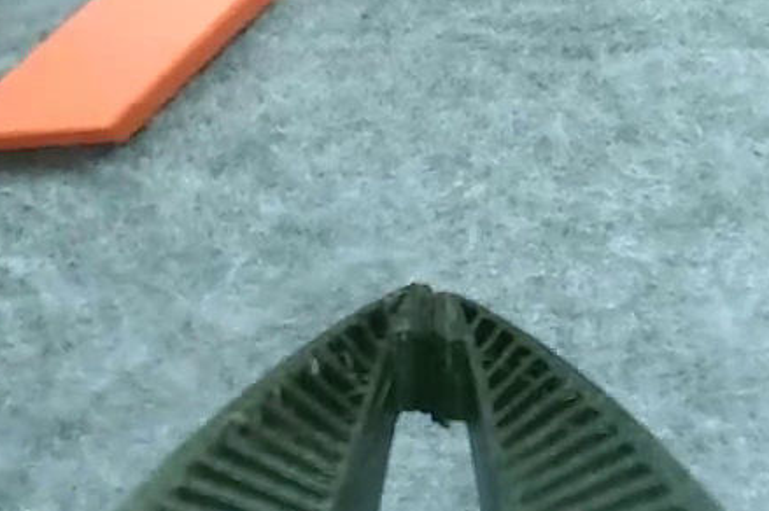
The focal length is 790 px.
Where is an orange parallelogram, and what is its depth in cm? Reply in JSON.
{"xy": [148, 32], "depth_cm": 16.7}
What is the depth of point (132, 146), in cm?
16.9
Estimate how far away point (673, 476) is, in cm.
8.6
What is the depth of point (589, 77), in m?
0.179
